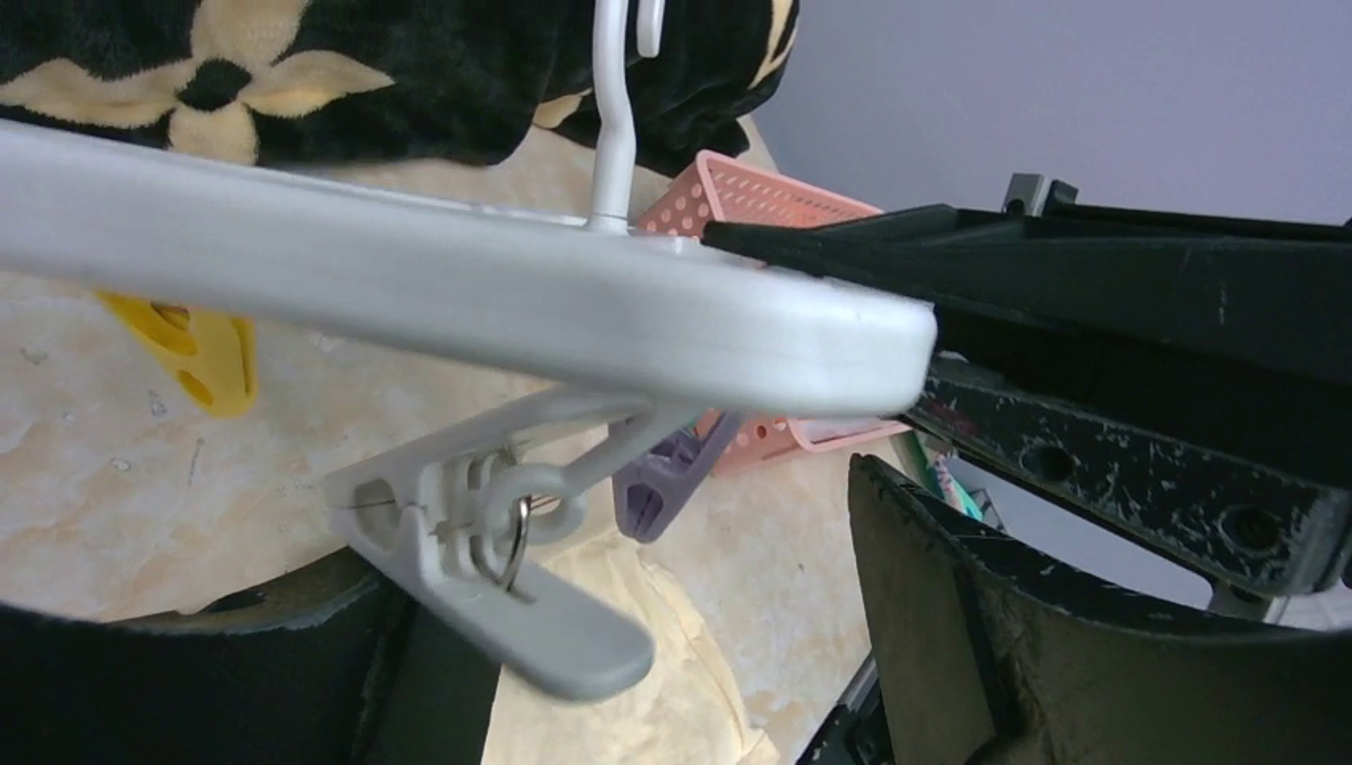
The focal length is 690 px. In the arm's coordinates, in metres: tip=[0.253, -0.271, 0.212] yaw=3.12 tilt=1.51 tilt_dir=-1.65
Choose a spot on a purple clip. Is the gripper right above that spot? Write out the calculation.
Purple clip: at (654, 485)
Going straight down, the gripper lands at: (674, 478)
Gap right in the picture: about -0.001 m
Gap up in the picture: about 0.001 m
Picture right, in the arm's axes = (cos(yaw), sin(yaw)) = (cos(3.12), sin(3.12)) = (-1.000, 0.022)
Picture up, in the arm's axes = (-sin(yaw), cos(yaw)) = (-0.022, -1.000)
Move = gap right * picture right + gap up * picture up = -0.001 * (-1.000, 0.022) + 0.001 * (-0.022, -1.000) = (0.001, -0.001) m
Target = tip + move = (0.253, -0.271) + (0.001, -0.001) = (0.254, -0.272) m
Distance to move = sqrt(0.001^2 + (-0.001)^2) = 0.001 m
Lined up (within 0.02 m)? 0.001 < 0.02, so yes
